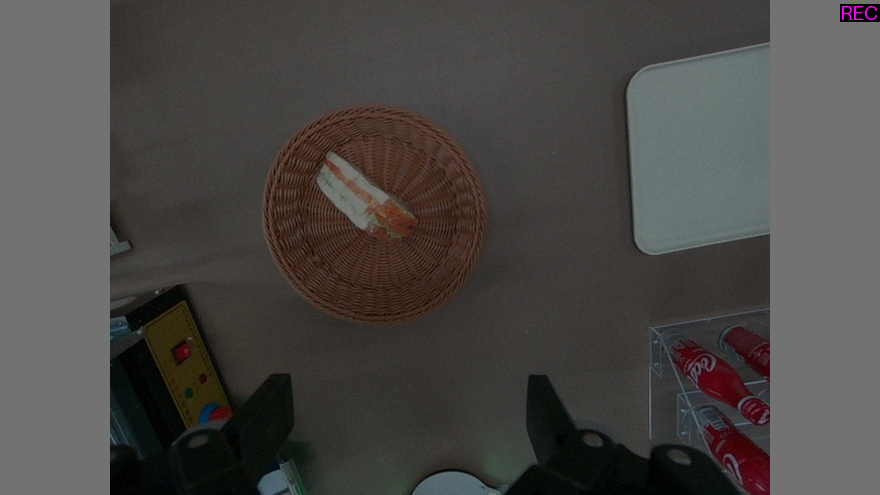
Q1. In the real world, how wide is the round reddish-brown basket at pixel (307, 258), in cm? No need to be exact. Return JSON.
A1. {"value_cm": 29}

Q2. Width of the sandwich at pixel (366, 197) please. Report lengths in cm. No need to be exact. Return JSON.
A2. {"value_cm": 5}

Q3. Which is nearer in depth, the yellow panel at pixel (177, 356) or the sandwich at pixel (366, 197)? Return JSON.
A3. {"value": "sandwich"}

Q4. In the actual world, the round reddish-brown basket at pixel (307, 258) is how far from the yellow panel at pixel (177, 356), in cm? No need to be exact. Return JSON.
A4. {"value_cm": 22}

